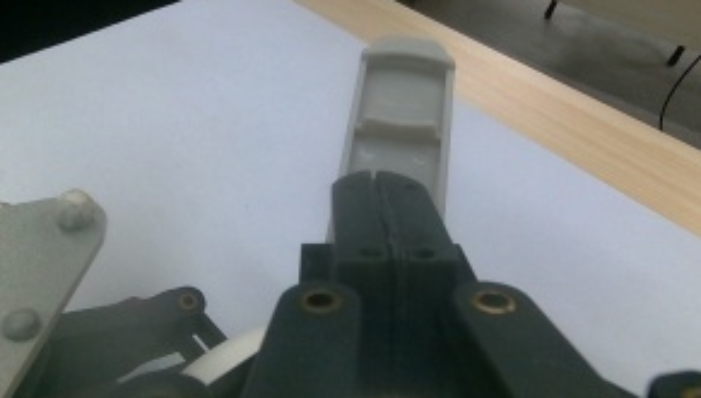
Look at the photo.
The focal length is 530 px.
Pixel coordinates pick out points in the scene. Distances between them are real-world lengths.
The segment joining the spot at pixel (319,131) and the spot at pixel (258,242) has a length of 8.9 centimetres.
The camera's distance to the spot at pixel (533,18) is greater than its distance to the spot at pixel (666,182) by 148.0 centimetres.
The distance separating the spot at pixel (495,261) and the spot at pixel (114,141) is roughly 22.3 centimetres.
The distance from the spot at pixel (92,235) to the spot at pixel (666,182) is 34.3 centimetres.
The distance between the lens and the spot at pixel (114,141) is 30.2 centimetres.
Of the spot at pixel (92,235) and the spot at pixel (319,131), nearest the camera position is the spot at pixel (92,235).
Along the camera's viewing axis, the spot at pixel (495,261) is 25.5 centimetres out.
